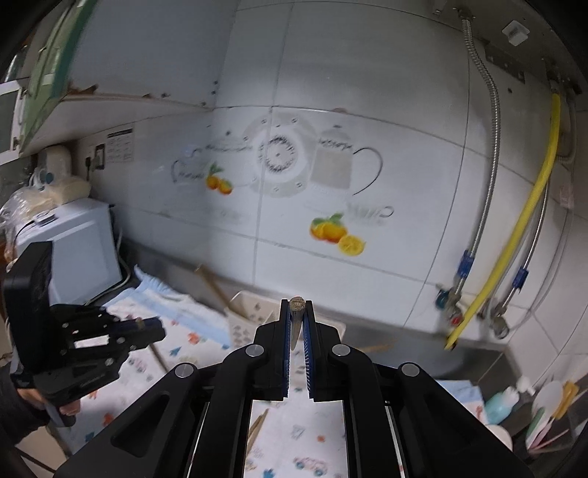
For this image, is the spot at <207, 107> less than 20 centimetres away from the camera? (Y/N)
N
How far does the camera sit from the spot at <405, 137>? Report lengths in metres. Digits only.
0.29
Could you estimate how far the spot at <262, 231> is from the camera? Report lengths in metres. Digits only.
0.42
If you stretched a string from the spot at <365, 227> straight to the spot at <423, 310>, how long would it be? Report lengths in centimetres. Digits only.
21
